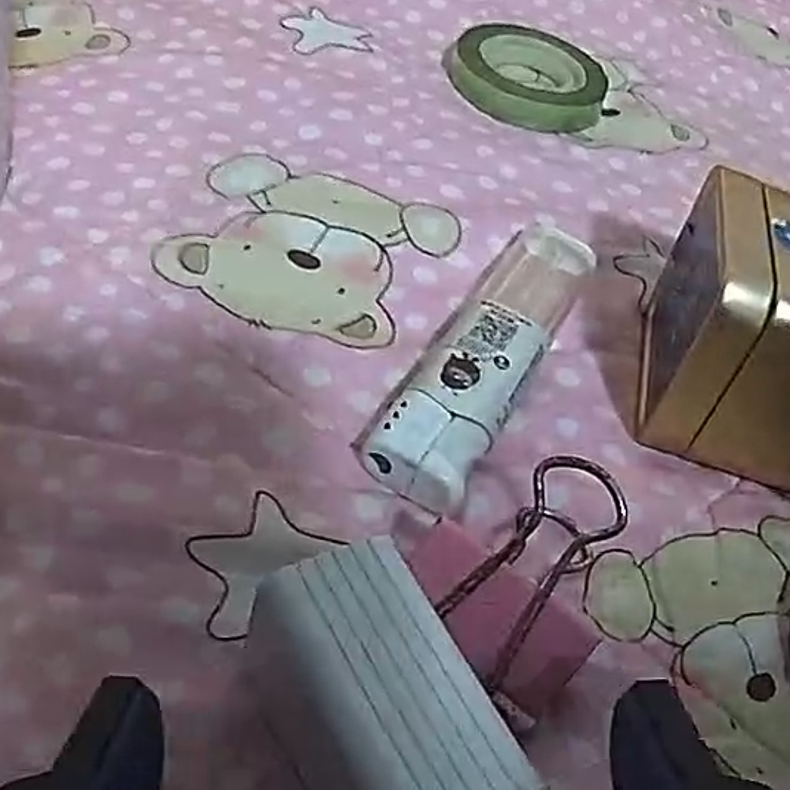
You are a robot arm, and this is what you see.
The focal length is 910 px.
Query: Which image direction, right or left, takes a centred tool toward the green tape roll?
1: right
2: left
Result: 1
Query: Would the green tape roll be in the half of this photo touching the neighbouring image if the neighbour went on the left?
1: yes
2: no
Result: 2
